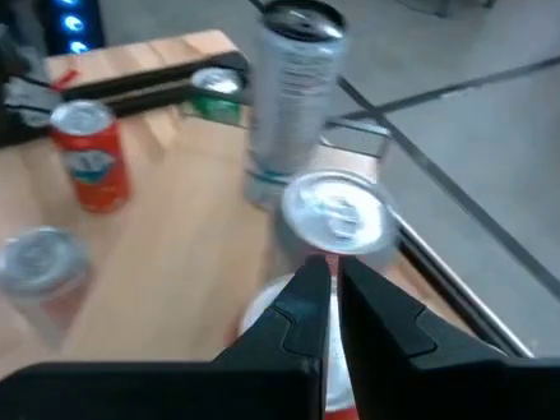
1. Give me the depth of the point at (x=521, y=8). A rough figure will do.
I'd estimate 325 centimeters.
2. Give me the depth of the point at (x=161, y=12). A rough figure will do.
I'd estimate 249 centimeters.
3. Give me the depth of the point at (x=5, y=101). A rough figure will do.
I'd estimate 53 centimeters.
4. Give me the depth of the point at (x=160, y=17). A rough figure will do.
I'd estimate 244 centimeters.
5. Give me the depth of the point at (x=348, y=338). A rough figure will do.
I'd estimate 9 centimeters.
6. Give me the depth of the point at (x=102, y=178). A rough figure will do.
I'd estimate 46 centimeters.
